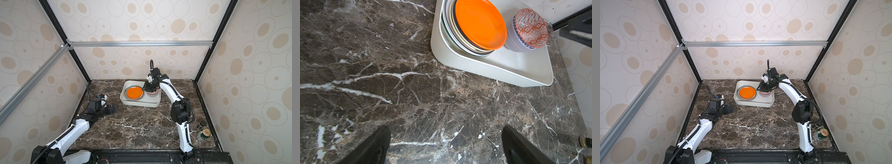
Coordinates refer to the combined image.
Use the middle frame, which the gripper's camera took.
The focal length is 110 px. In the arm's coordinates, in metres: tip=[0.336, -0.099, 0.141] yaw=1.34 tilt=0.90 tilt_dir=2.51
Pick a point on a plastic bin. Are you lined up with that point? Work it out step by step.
Plastic bin: pixel (495, 71)
Going straight down, the gripper lands at: (412, 121)
Error right in the image ≈ 0.157 m
Error up in the image ≈ 0.091 m
Image right, in the arm's axes = (cos(yaw), sin(yaw)) = (cos(1.34), sin(1.34)) = (0.229, 0.973)
Image up, in the arm's axes = (-sin(yaw), cos(yaw)) = (-0.973, 0.229)
Move = error right × image right + error up × image up = 0.157 × (0.229, 0.973) + 0.091 × (-0.973, 0.229) = (-0.053, 0.174) m
Target = tip + move = (0.336, -0.099) + (-0.053, 0.174) = (0.283, 0.075) m
Length of the move = √((-0.053)² + 0.174²) = 0.182 m
Lined up (within 0.02 m)? 0.182 ≥ 0.02, so no
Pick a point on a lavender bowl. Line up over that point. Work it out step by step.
Lavender bowl: pixel (511, 39)
Going straight down, the gripper lands at: (412, 121)
Error right in the image ≈ 0.260 m
Error up in the image ≈ 0.199 m
Image right, in the arm's axes = (cos(yaw), sin(yaw)) = (cos(1.34), sin(1.34)) = (0.229, 0.973)
Image up, in the arm's axes = (-sin(yaw), cos(yaw)) = (-0.973, 0.229)
Move = error right × image right + error up × image up = 0.260 × (0.229, 0.973) + 0.199 × (-0.973, 0.229) = (-0.134, 0.299) m
Target = tip + move = (0.336, -0.099) + (-0.134, 0.299) = (0.202, 0.200) m
Length of the move = √((-0.134)² + 0.299²) = 0.328 m
Lined up before the move (within 0.02 m)? 0.328 ≥ 0.02, so no
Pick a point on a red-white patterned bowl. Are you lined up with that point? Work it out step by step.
Red-white patterned bowl: pixel (531, 28)
Going straight down, the gripper lands at: (412, 121)
Error right in the image ≈ 0.347 m
Error up in the image ≈ 0.252 m
Image right, in the arm's axes = (cos(yaw), sin(yaw)) = (cos(1.34), sin(1.34)) = (0.229, 0.973)
Image up, in the arm's axes = (-sin(yaw), cos(yaw)) = (-0.973, 0.229)
Move = error right × image right + error up × image up = 0.347 × (0.229, 0.973) + 0.252 × (-0.973, 0.229) = (-0.166, 0.395) m
Target = tip + move = (0.336, -0.099) + (-0.166, 0.395) = (0.170, 0.296) m
Length of the move = √((-0.166)² + 0.395²) = 0.428 m
Lined up (within 0.02 m)? 0.428 ≥ 0.02, so no
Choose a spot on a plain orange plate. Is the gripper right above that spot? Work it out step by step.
Plain orange plate: pixel (479, 20)
Going straight down, the gripper lands at: (412, 121)
Error right in the image ≈ 0.138 m
Error up in the image ≈ 0.216 m
Image right, in the arm's axes = (cos(yaw), sin(yaw)) = (cos(1.34), sin(1.34)) = (0.229, 0.973)
Image up, in the arm's axes = (-sin(yaw), cos(yaw)) = (-0.973, 0.229)
Move = error right × image right + error up × image up = 0.138 × (0.229, 0.973) + 0.216 × (-0.973, 0.229) = (-0.179, 0.184) m
Target = tip + move = (0.336, -0.099) + (-0.179, 0.184) = (0.157, 0.085) m
Length of the move = √((-0.179)² + 0.184²) = 0.257 m
Lined up (within 0.02 m)? 0.257 ≥ 0.02, so no
